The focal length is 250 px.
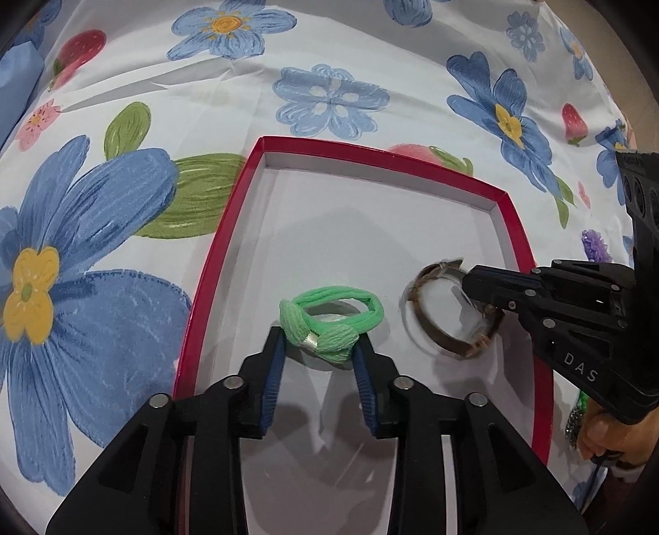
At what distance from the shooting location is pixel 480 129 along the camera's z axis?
0.776 ft

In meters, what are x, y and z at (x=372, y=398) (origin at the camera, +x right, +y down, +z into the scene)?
(0.018, 0.041, 0.073)

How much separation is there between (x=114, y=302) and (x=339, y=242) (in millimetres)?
138

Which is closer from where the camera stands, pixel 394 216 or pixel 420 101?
pixel 394 216

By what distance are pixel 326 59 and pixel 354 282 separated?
0.795 ft

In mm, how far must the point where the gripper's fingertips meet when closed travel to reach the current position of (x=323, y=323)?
23

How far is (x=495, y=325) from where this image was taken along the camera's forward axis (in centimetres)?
12.9

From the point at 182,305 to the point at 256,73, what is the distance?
0.22 metres

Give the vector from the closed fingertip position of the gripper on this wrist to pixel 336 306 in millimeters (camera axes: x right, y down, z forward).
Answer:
(10, -15, 7)

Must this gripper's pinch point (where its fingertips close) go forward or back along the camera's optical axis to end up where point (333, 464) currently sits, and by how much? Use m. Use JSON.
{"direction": "back", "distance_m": 0.031}

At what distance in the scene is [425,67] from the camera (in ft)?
0.78

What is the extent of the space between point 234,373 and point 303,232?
9.0 cm

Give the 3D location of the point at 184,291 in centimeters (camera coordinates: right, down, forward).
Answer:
(-7.0, 1.1, 12.2)

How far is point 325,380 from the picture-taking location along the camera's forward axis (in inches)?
4.69

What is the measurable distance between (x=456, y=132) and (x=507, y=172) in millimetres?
77

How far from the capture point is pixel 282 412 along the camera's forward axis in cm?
11.0

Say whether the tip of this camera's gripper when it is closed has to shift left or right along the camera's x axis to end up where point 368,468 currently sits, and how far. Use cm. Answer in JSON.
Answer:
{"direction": "right", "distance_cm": 2.7}

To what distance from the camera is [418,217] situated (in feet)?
0.57

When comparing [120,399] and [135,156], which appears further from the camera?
[135,156]

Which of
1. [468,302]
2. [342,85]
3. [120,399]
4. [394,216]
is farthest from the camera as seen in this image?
[342,85]

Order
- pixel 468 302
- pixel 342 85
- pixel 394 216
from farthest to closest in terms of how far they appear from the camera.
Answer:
pixel 342 85 → pixel 394 216 → pixel 468 302

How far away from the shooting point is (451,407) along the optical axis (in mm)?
65

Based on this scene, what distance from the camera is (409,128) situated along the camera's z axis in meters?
0.21

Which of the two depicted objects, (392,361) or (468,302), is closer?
(392,361)

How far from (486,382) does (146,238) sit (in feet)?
0.75

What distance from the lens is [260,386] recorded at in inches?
3.07

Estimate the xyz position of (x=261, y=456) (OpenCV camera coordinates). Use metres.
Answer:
(-0.027, 0.090, 0.097)
